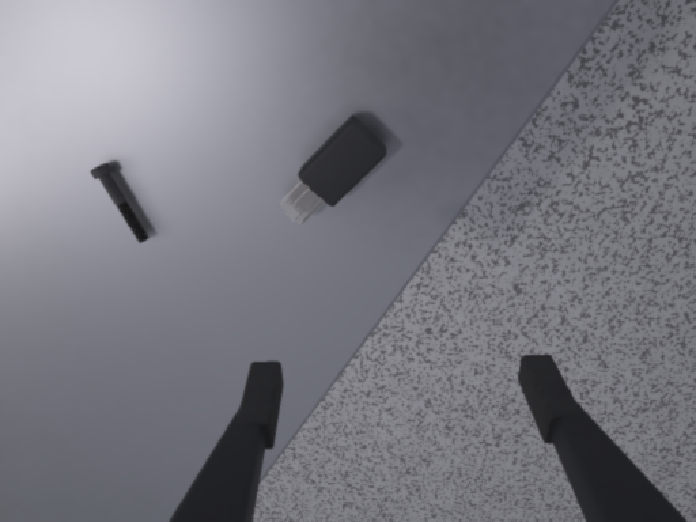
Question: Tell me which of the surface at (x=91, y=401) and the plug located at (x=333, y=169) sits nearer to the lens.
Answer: the plug located at (x=333, y=169)

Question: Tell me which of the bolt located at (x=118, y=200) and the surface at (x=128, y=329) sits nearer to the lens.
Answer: the bolt located at (x=118, y=200)

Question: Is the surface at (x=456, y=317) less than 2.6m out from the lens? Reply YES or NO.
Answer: YES

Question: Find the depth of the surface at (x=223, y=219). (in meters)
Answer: ~0.218m

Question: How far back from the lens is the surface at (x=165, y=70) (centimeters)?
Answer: ~19.0cm

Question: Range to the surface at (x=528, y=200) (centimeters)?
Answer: ~110.4cm

